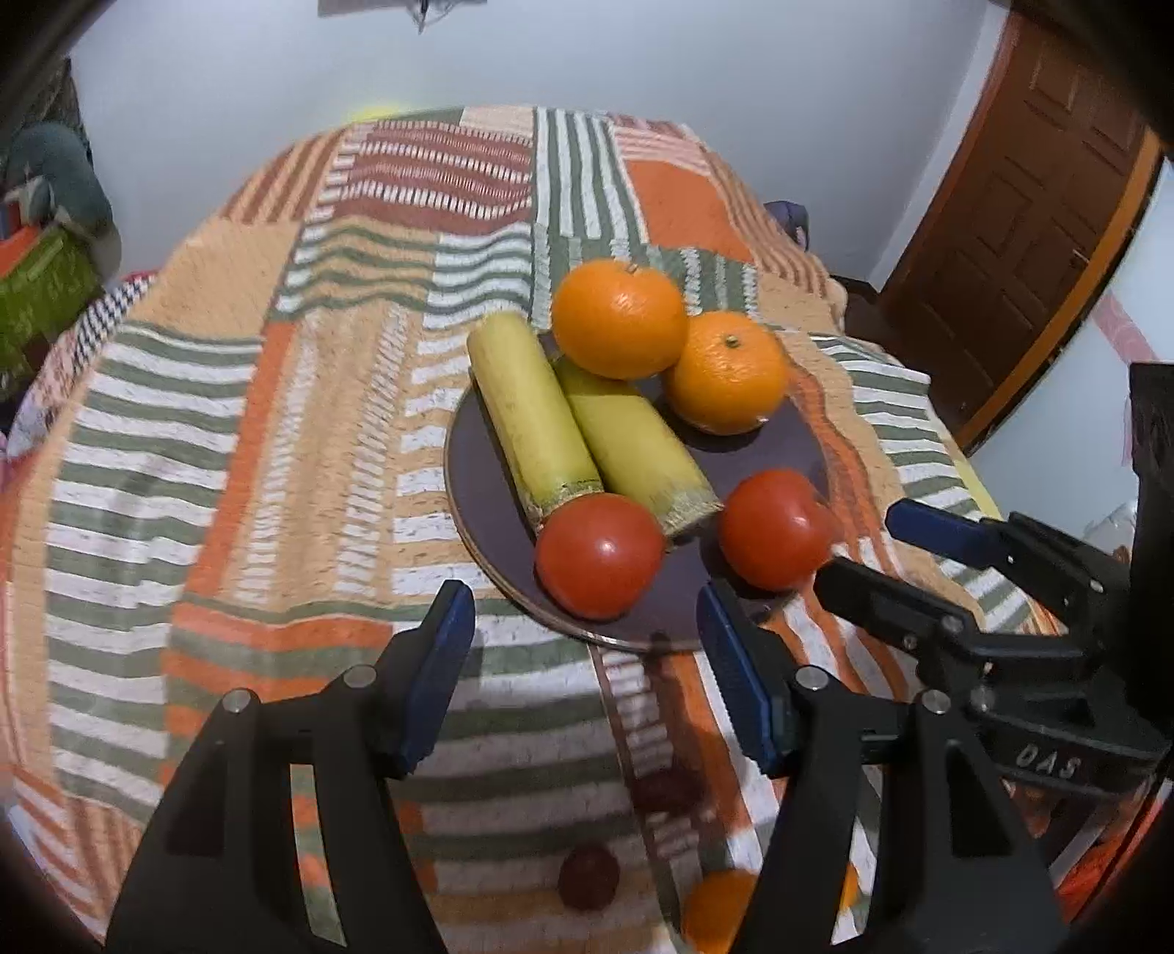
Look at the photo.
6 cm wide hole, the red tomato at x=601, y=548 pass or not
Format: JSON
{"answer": true}
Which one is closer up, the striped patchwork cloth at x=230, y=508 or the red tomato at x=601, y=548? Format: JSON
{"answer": "red tomato"}
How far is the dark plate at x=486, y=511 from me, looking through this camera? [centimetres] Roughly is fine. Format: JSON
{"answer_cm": 19}
